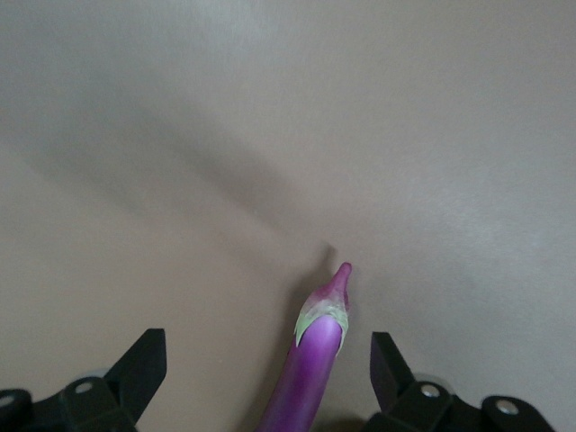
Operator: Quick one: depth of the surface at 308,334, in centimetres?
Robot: 25.0 cm.
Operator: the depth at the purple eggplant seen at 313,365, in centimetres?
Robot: 25.1 cm.
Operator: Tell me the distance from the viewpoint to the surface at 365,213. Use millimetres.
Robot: 262 mm.
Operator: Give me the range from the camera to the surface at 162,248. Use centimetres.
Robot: 28.0 cm.
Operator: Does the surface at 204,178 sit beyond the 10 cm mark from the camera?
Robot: Yes.
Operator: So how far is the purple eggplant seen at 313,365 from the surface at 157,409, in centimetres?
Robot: 16.8 cm.
